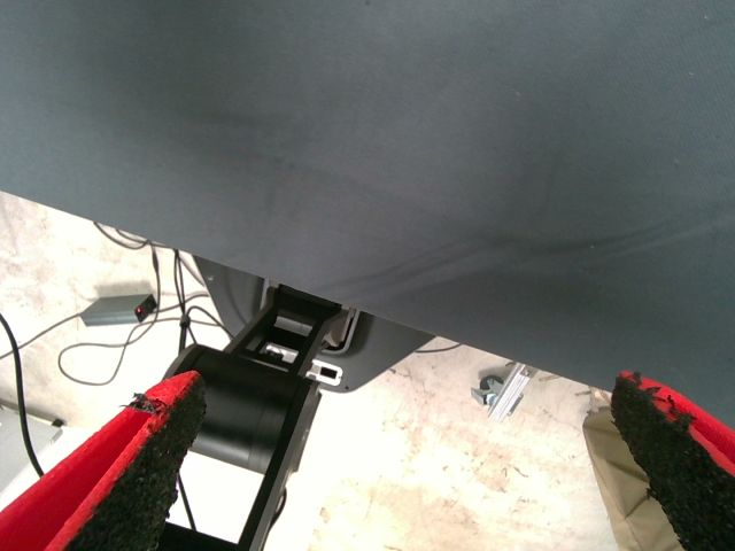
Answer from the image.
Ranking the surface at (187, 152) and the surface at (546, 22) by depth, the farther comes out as the surface at (187, 152).
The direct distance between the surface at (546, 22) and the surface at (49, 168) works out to 0.248 meters.
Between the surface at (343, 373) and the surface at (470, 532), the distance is 1.086 meters.
